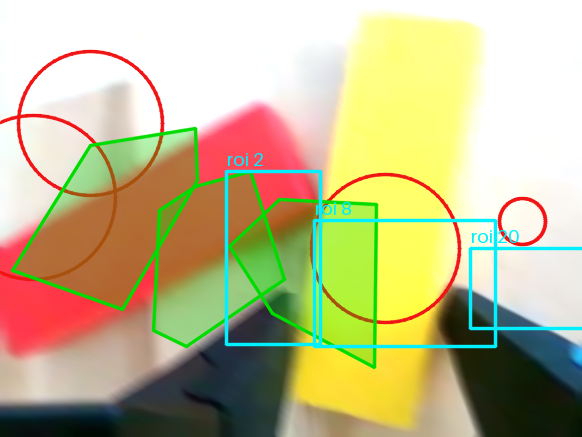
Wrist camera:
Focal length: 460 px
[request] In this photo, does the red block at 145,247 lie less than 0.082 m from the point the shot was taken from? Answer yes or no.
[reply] No
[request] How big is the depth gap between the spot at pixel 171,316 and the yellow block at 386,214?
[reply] Around 0.032 m
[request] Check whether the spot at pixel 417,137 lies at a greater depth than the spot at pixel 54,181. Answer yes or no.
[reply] No
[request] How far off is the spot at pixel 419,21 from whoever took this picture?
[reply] Around 0.101 m
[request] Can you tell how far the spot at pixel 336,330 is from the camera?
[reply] Around 0.101 m
